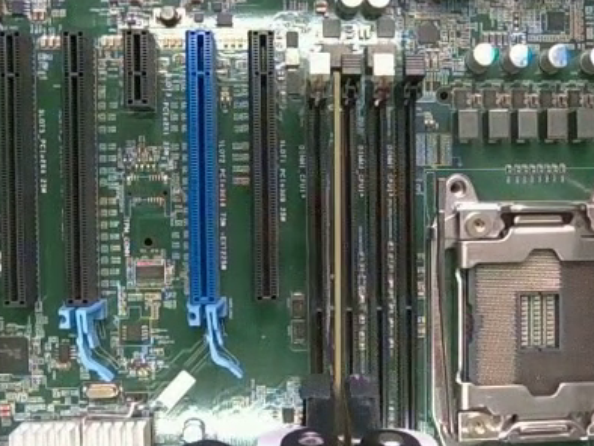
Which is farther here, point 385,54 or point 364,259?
point 364,259

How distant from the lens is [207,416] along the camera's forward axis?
0.208 meters

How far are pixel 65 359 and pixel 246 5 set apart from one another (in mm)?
136

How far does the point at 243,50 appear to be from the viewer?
20.2 cm

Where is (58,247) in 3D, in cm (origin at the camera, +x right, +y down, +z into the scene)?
(-8.1, 0.8, 20.3)

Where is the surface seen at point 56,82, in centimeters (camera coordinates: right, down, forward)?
(-8.2, -4.8, 20.0)

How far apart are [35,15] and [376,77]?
116mm

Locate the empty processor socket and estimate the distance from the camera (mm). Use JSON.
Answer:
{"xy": [532, 315], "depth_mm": 209}

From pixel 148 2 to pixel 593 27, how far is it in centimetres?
15.7

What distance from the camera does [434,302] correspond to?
0.682ft

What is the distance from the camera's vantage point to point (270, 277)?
0.201 metres

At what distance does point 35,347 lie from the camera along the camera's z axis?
0.204 metres

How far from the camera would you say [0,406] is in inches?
8.04

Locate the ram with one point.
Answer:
[338, 237]

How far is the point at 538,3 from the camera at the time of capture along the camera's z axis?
20.6cm

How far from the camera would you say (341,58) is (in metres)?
0.186

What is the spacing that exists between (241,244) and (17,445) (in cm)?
9.7
